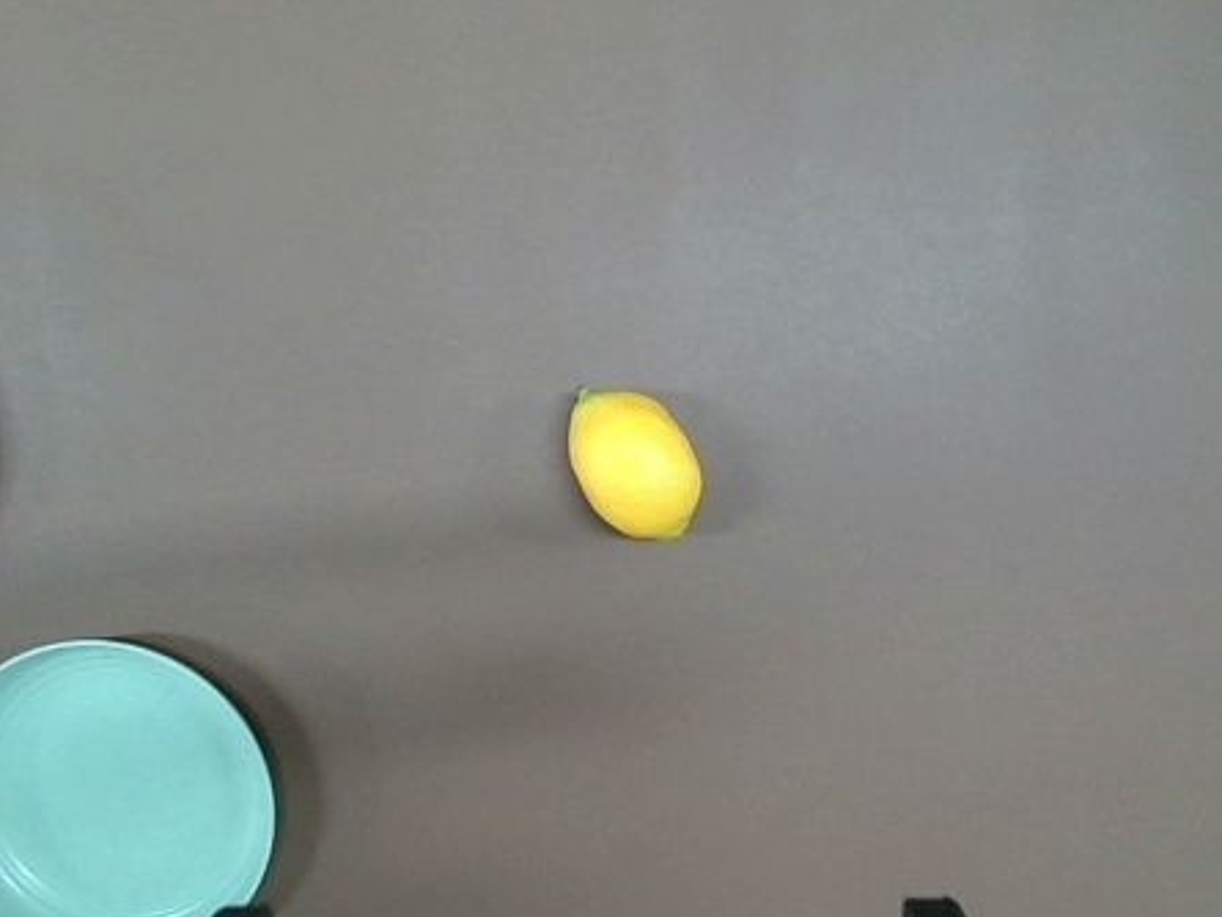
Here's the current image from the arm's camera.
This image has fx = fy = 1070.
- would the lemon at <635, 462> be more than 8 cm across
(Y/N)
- N
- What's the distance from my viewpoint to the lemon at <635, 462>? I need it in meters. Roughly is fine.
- approximately 0.54 m
